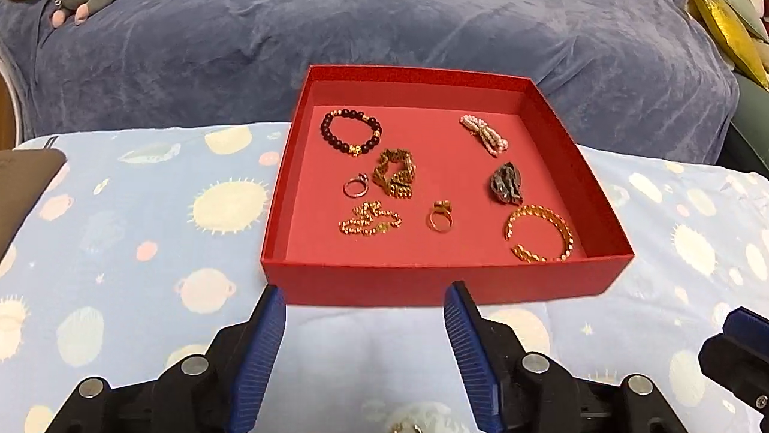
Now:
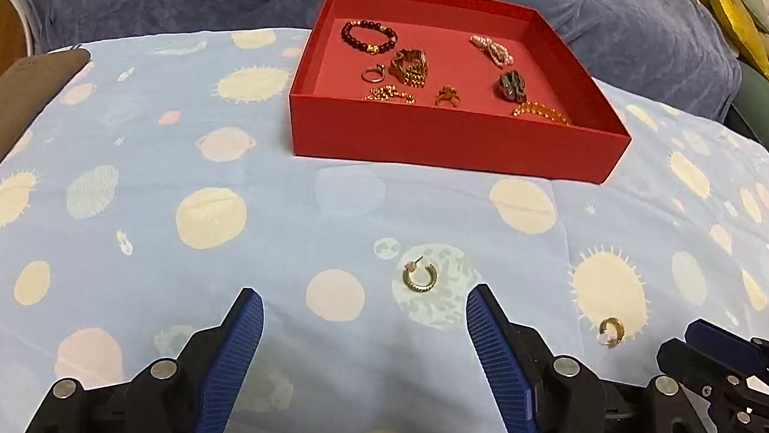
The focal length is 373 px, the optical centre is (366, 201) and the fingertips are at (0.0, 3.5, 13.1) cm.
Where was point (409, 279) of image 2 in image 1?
out of view
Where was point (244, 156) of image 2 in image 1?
[225, 306]
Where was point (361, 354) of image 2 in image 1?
out of view
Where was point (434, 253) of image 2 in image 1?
[421, 412]
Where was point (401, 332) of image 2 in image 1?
out of view
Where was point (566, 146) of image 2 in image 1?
[564, 275]
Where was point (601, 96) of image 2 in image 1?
[604, 198]
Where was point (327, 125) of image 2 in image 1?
[305, 283]
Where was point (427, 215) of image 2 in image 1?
[414, 368]
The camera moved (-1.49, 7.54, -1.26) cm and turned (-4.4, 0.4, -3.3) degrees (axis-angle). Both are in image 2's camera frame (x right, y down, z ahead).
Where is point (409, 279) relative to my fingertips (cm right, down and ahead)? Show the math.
Match in image 1: out of view, so can't triangulate
Depth ≈ 19.2 cm
Right of the camera = (x - centre x) × depth / focal length = (409 - 366) × 19.2 / 373 = 2.2 cm
Down from the camera = (y - centre y) × depth / focal length = (279 - 201) × 19.2 / 373 = 4.0 cm
Offset = (right, down, depth) - fingertips = (2.2, 4.0, 19.2) - (0.0, 3.5, 13.1) = (2.2, 0.5, 6.1) cm
If I closed now, would that point be between the fingertips? no
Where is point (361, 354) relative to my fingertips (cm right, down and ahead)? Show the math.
Match in image 1: out of view, so can't triangulate
Depth ≈ 16.5 cm
Right of the camera ≈ -0.2 cm
Down from the camera ≈ 7.2 cm
Offset = (right, down, depth) - fingertips = (-0.2, 7.2, 16.5) - (0.0, 3.5, 13.1) = (-0.2, 3.7, 3.4) cm
If I closed now, would that point be between the fingertips? no
